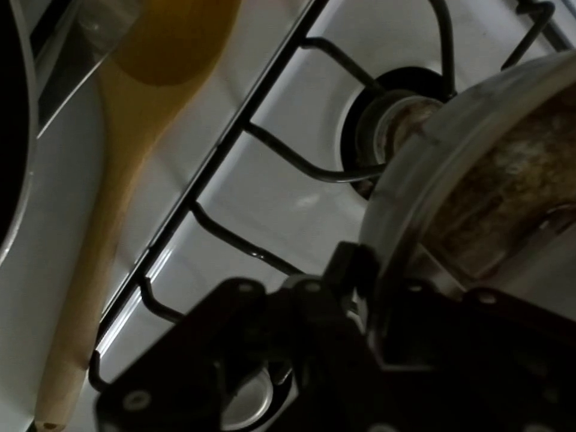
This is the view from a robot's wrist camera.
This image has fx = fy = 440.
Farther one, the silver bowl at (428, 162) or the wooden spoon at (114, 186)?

The wooden spoon

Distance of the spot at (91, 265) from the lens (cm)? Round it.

24cm

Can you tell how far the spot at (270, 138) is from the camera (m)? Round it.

0.24m

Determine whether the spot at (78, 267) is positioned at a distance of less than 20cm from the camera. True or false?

False

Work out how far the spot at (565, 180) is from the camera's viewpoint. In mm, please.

169mm

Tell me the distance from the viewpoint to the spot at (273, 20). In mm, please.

242mm

